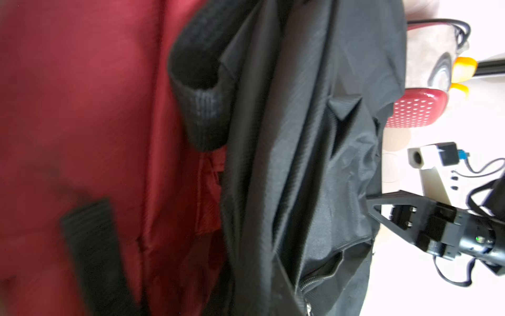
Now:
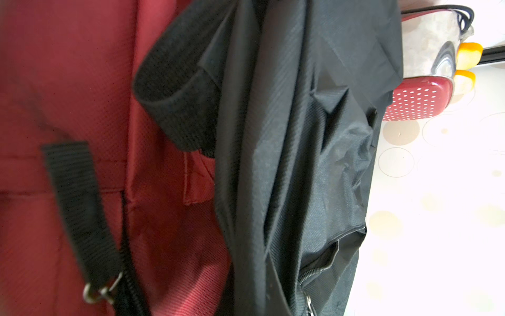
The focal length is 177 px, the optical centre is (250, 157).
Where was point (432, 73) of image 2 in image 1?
[429, 85]
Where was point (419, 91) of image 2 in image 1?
[416, 102]
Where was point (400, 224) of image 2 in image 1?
hidden
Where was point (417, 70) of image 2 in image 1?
[415, 82]
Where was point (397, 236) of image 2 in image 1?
[386, 239]
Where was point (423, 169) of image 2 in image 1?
[413, 176]
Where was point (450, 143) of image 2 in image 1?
hidden
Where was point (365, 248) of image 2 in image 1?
hidden
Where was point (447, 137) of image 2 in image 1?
hidden
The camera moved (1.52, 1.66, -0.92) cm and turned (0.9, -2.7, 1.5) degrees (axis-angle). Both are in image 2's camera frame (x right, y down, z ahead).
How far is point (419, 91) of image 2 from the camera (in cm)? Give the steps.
Same point in image 1: (416, 102)
Lens distortion: small
Corrected for the turn = (416, 102) rotated by (-0.9, 2.7, -1.5) degrees = (430, 98)
Shift in x = 430 − 419 = 11 px
Pixels from centre = 430 − 250 = 180 px
Depth = (focal length × move right − pixels from centre × move ahead) ÷ shift = (177 × 1.52 − 180 × (-0.92)) ÷ 11 = (269.04 − (-165.6)) ÷ 11 = 434.64 ÷ 11 = 39.5 cm
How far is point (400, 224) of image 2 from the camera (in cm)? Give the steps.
Same point in image 1: hidden, so can't triangulate
Depth ≈ 63.0 cm
